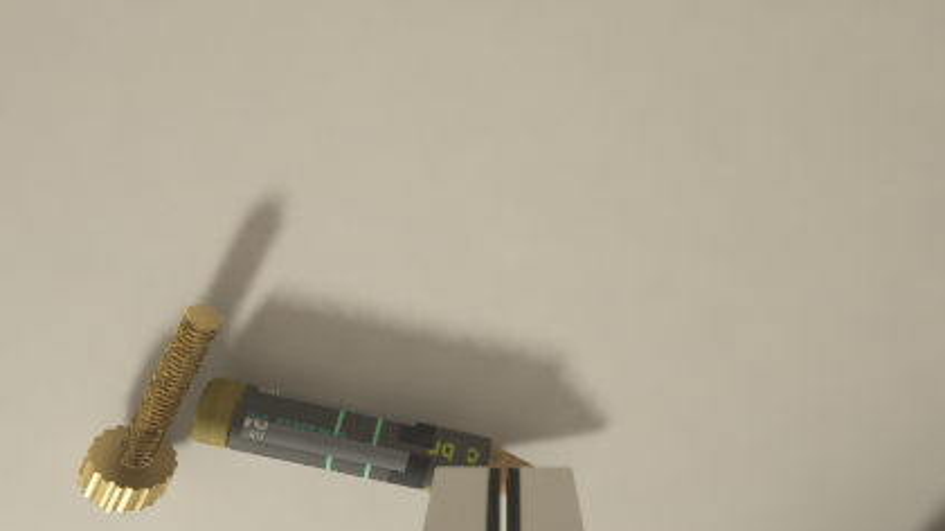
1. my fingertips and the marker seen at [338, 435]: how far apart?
10.8 centimetres
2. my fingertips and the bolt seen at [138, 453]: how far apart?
14.4 centimetres
